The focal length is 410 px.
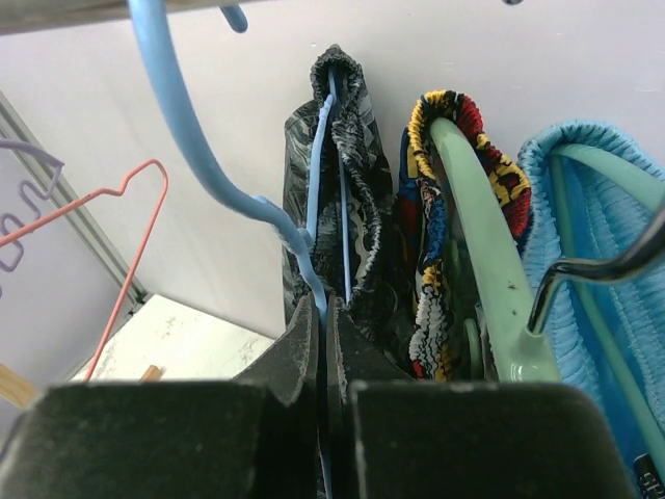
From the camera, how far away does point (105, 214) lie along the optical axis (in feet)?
2.29

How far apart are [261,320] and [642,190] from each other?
1.986 feet

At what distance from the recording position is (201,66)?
37.0 centimetres

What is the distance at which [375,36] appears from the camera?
0.28 meters

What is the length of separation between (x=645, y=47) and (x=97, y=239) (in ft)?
2.66

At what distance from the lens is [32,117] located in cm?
58.2

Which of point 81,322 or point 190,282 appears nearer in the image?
point 190,282

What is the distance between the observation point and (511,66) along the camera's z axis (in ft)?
0.82

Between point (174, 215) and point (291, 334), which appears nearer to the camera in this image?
point (291, 334)

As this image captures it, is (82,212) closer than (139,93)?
No

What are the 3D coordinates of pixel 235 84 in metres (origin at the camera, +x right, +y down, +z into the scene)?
(-0.086, -0.150, 0.365)

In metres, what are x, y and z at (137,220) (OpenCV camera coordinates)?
(-0.310, -0.047, 0.649)

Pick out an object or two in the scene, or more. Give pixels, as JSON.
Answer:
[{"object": "hanger", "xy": [197, 146]}, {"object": "comic-print garment", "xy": [442, 208]}, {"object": "shorts", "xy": [351, 176]}]

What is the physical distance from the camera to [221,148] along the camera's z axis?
433mm

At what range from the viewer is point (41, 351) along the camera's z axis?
2.385ft

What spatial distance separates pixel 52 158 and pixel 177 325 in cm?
34.7

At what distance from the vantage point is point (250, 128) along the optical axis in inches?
15.45

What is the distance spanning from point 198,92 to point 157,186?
19.9 cm
